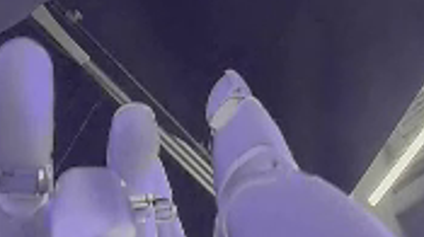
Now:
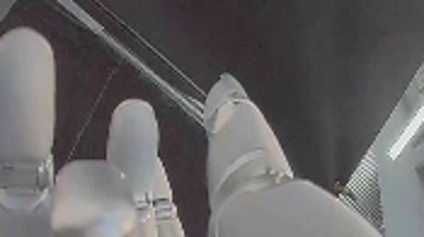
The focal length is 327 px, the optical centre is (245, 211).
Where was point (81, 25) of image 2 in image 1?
[66, 55]
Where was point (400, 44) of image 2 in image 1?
[383, 95]
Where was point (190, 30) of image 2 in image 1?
[175, 68]
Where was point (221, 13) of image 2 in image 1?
[207, 54]
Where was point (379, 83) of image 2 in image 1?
[360, 132]
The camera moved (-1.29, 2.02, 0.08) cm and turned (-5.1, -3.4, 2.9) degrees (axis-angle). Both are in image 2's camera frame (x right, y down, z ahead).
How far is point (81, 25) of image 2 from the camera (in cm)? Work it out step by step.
Same point in image 1: (66, 55)
Lens distortion: too large to triangulate
Estimated depth ≈ 77.0 cm
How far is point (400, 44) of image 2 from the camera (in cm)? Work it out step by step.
Same point in image 1: (383, 95)
Lens distortion: too large to triangulate
Estimated depth ≈ 120.7 cm
